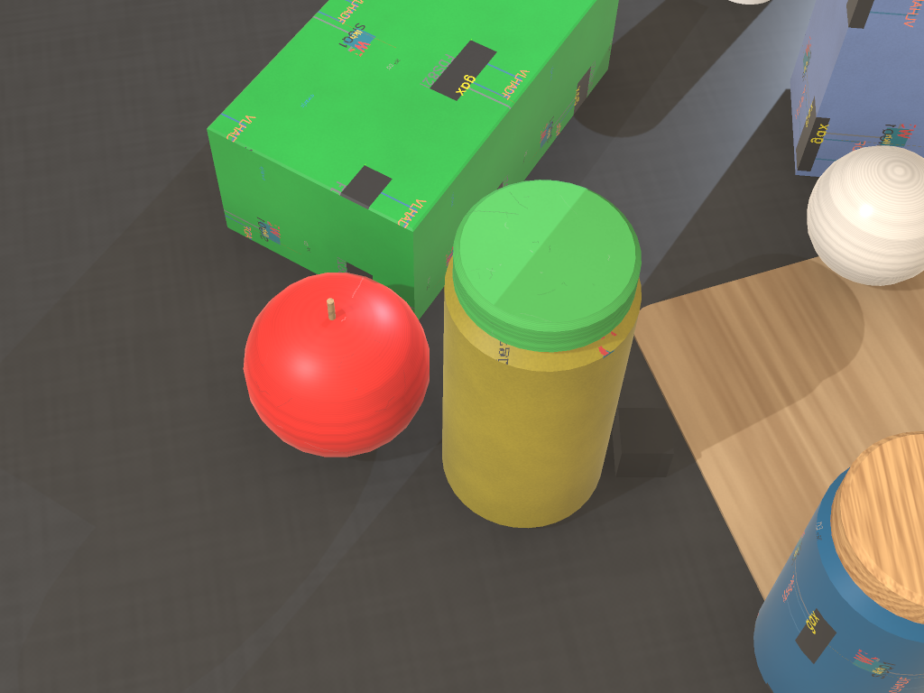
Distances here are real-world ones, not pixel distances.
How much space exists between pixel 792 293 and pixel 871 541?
20.3 centimetres

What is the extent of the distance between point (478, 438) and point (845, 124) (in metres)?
0.23

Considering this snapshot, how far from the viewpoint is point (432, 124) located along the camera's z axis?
517mm

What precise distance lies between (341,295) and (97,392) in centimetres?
11.8

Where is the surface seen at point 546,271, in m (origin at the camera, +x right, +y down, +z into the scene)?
(0.025, -0.022, 0.390)

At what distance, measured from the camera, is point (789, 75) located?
622 mm

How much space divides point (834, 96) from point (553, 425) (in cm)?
21.4

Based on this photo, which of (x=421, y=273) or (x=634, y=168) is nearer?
(x=421, y=273)

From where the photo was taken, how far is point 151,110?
60.3 cm

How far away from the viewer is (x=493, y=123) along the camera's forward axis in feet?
1.70

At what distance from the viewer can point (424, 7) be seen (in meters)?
0.55

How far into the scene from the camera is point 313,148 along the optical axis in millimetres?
509

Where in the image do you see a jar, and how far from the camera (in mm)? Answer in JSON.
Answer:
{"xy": [535, 348], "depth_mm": 389}

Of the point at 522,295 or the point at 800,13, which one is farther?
the point at 800,13

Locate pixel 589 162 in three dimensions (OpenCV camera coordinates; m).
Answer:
(0.057, -0.082, 0.591)

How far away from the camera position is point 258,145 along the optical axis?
0.51 meters

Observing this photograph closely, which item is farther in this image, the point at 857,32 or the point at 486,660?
the point at 857,32

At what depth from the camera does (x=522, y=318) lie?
0.38 meters
